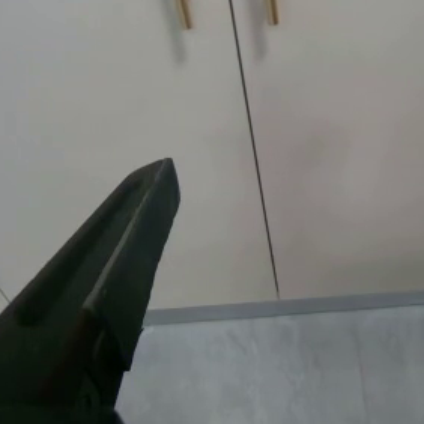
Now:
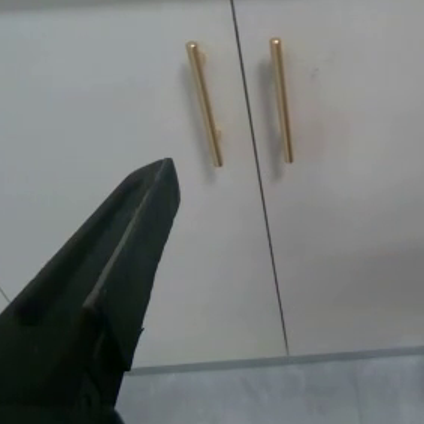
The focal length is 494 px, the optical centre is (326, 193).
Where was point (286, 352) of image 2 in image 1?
[276, 296]
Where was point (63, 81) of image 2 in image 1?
out of view
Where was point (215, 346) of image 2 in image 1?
[196, 285]
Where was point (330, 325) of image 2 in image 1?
[326, 260]
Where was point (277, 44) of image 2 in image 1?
out of view
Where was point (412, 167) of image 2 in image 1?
[422, 46]
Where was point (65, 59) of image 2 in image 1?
out of view
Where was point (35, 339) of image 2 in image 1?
on the gripper
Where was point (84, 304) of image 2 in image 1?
on the gripper
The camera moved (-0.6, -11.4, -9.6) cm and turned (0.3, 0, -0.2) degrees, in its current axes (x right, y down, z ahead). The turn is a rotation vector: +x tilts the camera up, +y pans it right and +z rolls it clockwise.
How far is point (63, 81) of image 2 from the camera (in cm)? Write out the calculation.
Same point in image 1: out of view, so can't triangulate
Depth by eye ≈ 45.8 cm
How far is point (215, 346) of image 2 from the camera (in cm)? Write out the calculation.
Same point in image 1: (196, 285)
Lens distortion: small
Without the rotation = (196, 285) rotated by (-0.3, 0, 0.2) degrees = (196, 287)
Disparity in y = 287 − 346 = -59 px
Pixels from centre = 287 − 193 = 94 px
Depth = (focal length × move down − pixels from centre × move ahead) / disparity = (494 × (-11.4) − 94 × (-9.6)) / (-59) = (-5631.6 − (-902.4)) / (-59) = -4729.2 / (-59) = 80.2 cm
